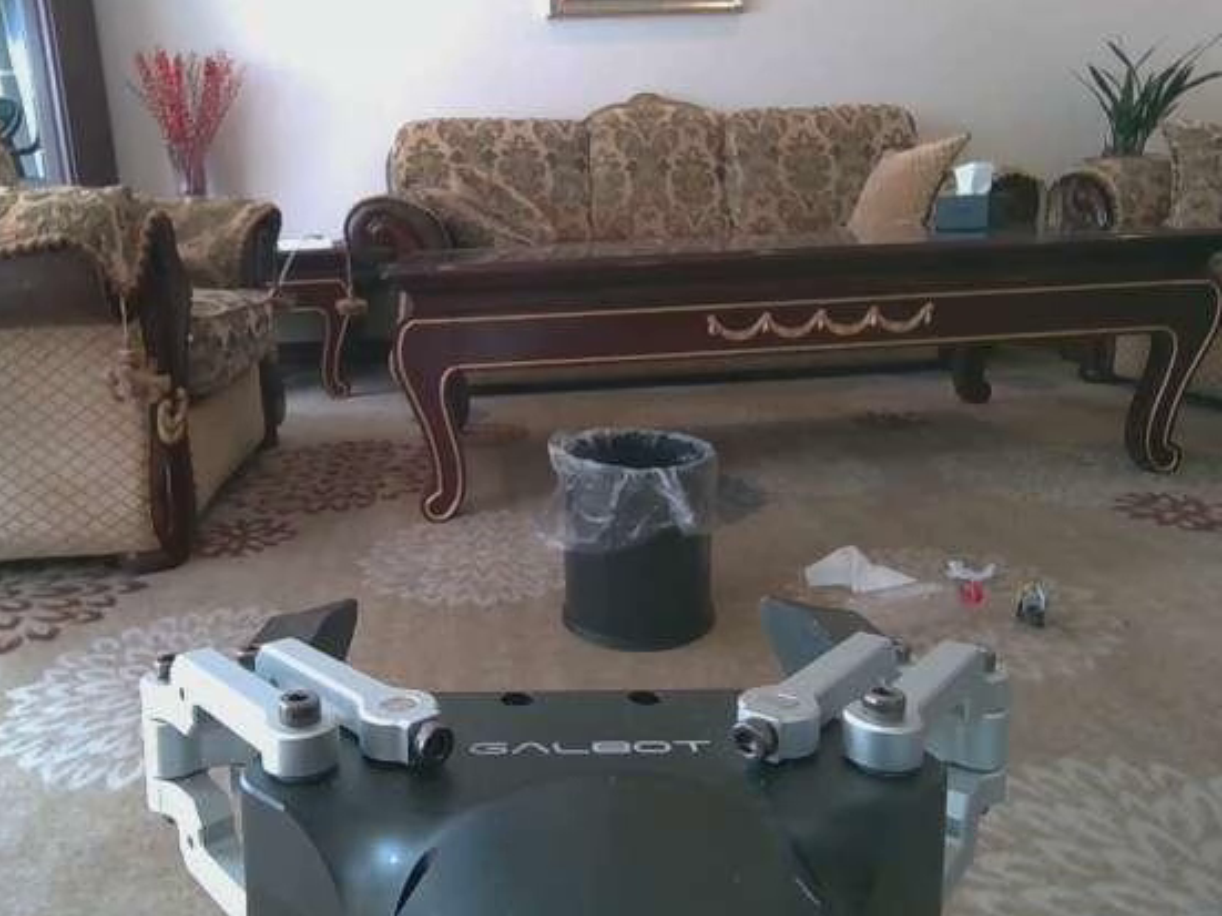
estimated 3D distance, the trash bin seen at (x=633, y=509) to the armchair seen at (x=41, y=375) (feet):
3.3
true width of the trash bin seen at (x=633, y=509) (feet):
0.7
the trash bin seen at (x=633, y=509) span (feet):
1.1
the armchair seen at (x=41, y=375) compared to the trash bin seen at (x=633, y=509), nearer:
trash bin
